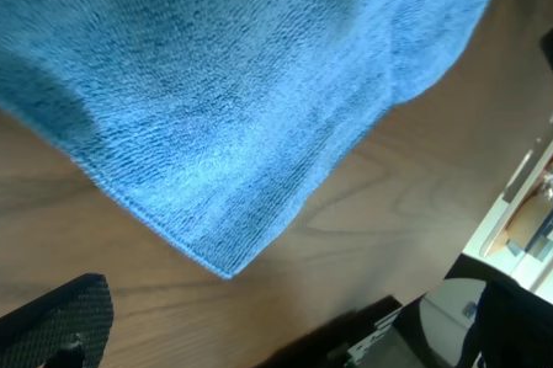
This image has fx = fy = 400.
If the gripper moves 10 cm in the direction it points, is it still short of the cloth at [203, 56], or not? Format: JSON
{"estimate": false}

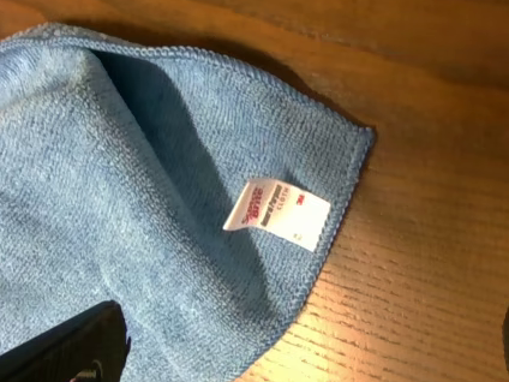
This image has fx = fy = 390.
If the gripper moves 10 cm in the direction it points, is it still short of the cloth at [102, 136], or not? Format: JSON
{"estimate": false}

